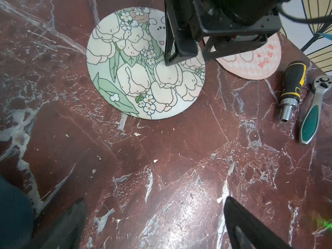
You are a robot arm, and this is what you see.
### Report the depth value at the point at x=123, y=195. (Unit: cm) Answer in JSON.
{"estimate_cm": 16.2}

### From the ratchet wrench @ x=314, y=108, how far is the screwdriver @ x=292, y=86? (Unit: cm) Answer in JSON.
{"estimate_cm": 5.8}

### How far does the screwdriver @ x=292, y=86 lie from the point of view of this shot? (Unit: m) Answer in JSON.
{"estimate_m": 0.258}

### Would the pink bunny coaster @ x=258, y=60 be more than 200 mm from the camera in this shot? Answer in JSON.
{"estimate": true}

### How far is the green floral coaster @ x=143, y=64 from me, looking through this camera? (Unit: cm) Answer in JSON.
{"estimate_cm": 20.6}

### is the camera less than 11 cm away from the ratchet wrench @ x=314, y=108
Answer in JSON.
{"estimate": false}

